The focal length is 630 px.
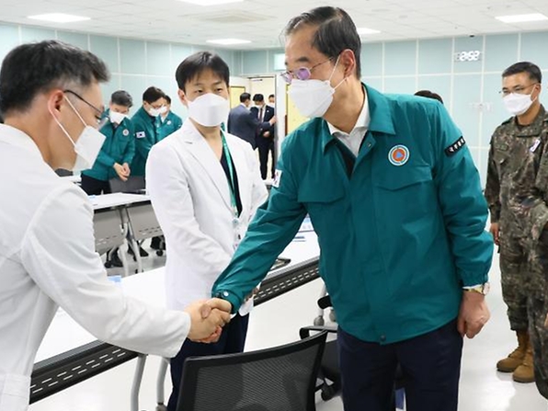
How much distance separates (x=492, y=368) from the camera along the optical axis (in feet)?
13.1

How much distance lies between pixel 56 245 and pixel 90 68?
1.37ft

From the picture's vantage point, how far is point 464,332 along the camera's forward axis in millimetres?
1846

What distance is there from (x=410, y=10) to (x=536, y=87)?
546cm

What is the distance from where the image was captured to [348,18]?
1755 millimetres

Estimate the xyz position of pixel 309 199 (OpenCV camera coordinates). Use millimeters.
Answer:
(100, -19, 1825)

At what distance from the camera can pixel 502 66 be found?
1215cm

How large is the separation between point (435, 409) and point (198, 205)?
3.67ft

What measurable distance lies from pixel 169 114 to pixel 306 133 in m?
5.32

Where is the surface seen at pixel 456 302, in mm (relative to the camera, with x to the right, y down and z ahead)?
(512, 275, 1829)

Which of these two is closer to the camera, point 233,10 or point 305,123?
point 305,123

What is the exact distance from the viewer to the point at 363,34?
1181cm

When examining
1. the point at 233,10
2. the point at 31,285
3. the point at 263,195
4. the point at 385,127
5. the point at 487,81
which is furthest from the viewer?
the point at 487,81

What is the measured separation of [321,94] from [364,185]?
28 centimetres

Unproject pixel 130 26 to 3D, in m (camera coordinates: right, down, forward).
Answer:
(-2.32, -2.89, 9.99)

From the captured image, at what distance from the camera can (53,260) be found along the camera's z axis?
3.85 feet

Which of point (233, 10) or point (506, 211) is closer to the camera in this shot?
point (506, 211)

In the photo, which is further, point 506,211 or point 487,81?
point 487,81

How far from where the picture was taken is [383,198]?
5.68 feet

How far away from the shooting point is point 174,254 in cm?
243

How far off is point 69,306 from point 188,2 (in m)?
7.39

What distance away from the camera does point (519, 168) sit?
355 centimetres

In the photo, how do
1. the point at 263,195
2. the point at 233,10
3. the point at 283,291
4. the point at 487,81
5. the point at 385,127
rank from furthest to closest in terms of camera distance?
the point at 487,81 > the point at 233,10 > the point at 283,291 > the point at 263,195 > the point at 385,127
